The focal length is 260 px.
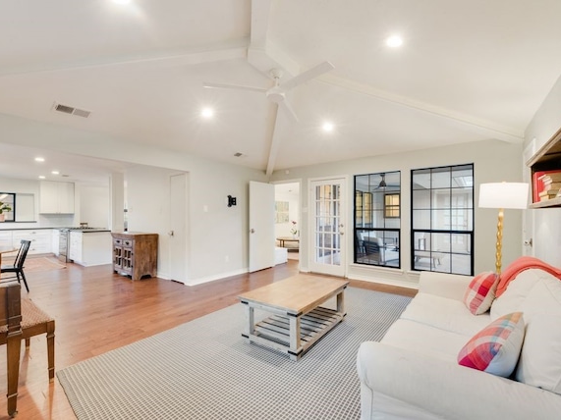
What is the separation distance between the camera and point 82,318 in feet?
10.5

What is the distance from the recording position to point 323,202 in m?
5.44

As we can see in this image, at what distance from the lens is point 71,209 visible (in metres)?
8.51

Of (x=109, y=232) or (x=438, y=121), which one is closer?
(x=438, y=121)

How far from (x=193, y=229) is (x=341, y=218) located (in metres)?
2.77

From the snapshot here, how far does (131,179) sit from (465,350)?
634 centimetres

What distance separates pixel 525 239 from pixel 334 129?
2915mm

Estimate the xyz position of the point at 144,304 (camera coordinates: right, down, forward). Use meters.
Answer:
(-1.85, 1.30, 3.69)

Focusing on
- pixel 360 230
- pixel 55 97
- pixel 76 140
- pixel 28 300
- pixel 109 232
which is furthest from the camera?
pixel 109 232

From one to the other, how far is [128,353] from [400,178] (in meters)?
4.41

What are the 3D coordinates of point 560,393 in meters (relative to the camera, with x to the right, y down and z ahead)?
(1.06, 0.69, 0.97)

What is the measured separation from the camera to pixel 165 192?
17.1 feet

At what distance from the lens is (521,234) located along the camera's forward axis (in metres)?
3.42

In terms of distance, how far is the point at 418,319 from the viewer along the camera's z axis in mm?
2019

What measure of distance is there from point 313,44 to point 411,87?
1149mm

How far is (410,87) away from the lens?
8.91 ft

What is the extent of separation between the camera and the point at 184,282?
4.79 meters

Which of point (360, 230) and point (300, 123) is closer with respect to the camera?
point (300, 123)

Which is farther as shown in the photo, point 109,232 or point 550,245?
point 109,232

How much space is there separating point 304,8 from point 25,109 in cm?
312

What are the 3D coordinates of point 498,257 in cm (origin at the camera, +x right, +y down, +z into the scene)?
(242, 53, 286)

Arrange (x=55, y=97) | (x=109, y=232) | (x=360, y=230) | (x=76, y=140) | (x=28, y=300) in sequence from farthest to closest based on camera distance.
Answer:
(x=109, y=232) → (x=360, y=230) → (x=76, y=140) → (x=55, y=97) → (x=28, y=300)

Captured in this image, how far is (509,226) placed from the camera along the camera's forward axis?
3507mm
